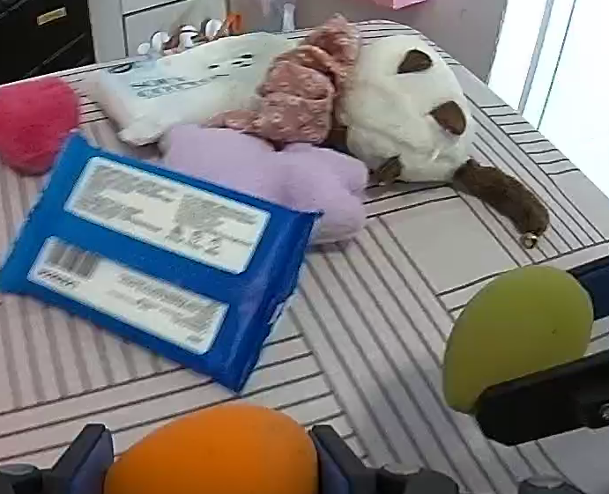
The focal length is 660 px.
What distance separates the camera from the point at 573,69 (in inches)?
39.49

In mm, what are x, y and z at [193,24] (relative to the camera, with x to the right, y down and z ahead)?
(-224, -477, 1330)

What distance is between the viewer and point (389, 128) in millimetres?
338

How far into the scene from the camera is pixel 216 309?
0.886ft

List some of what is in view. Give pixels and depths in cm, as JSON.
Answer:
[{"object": "blue wipes pack", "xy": [156, 255], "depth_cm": 28.0}, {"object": "red plush heart", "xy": [33, 123], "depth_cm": 33.5}, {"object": "white wipes pack", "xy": [191, 84], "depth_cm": 37.9}, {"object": "lilac plush", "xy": [288, 176], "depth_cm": 31.1}, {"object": "white-brown plush cat", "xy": [412, 114], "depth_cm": 33.4}, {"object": "orange egg-shaped sponge", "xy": [213, 493], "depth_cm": 12.3}]

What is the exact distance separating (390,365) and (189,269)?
0.10 meters

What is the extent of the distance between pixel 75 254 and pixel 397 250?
0.16m

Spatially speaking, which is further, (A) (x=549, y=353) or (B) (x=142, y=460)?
(A) (x=549, y=353)

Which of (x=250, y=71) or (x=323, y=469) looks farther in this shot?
(x=250, y=71)

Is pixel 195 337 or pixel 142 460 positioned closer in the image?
pixel 142 460

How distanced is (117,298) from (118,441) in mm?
64

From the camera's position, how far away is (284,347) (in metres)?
0.28

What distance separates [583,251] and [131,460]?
0.29 metres

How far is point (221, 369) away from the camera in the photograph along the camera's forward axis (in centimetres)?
26.1

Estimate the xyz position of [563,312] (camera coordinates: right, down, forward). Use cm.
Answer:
(7.7, 1.8, 18.4)

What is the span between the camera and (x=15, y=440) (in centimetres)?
23.3

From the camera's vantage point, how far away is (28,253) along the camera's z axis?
0.28m

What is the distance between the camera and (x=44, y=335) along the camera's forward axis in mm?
273
